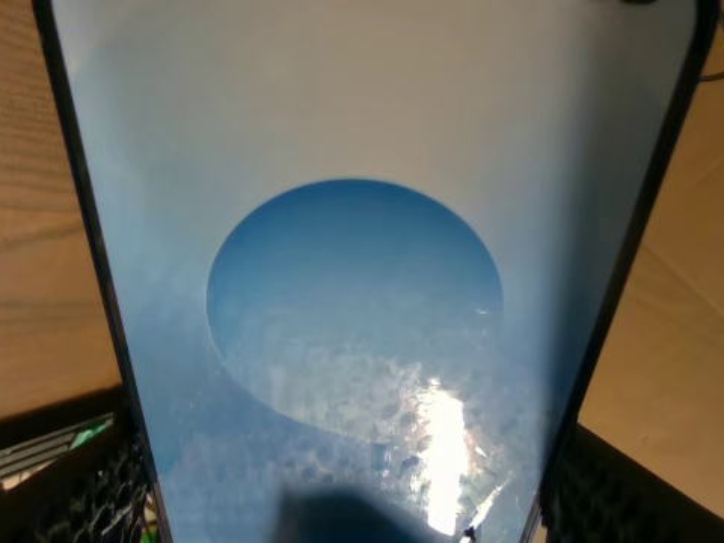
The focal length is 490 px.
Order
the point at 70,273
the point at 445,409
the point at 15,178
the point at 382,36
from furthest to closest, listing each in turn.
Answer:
the point at 70,273 → the point at 15,178 → the point at 445,409 → the point at 382,36

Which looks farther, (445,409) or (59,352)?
(59,352)

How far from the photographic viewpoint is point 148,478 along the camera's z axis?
0.088 metres

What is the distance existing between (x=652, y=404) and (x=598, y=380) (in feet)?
0.274

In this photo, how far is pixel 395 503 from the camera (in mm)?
91

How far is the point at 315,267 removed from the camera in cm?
7.4

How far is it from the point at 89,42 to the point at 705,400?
35.50 inches

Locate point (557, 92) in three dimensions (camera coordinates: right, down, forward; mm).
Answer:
(26, -23, 65)

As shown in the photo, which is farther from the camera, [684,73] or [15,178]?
[15,178]

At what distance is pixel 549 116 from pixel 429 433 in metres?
0.054

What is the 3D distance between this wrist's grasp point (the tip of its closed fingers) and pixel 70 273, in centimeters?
23.9

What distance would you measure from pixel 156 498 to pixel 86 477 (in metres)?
0.019

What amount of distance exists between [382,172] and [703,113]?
2.785 feet

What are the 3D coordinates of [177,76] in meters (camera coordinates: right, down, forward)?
(-0.024, -0.025, 0.062)

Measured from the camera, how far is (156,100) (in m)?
0.063

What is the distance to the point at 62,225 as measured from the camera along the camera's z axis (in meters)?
0.239

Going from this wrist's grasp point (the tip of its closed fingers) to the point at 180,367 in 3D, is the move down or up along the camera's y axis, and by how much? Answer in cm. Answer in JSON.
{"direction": "up", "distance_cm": 1.8}

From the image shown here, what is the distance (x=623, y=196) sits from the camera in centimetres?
7.0

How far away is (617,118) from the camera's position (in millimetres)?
66

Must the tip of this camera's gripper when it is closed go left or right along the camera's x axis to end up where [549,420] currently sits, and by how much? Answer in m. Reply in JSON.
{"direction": "right", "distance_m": 0.035}

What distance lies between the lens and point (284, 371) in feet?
0.265

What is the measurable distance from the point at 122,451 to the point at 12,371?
0.288 m

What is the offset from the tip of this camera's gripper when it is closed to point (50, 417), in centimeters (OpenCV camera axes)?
(-23.5, 7.8, 27.1)

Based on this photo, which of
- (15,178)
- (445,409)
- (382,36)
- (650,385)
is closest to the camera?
(382,36)

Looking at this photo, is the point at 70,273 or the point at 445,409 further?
the point at 70,273

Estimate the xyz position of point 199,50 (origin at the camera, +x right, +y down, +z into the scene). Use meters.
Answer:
(-0.020, -0.028, 0.061)

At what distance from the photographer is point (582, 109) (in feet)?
0.215
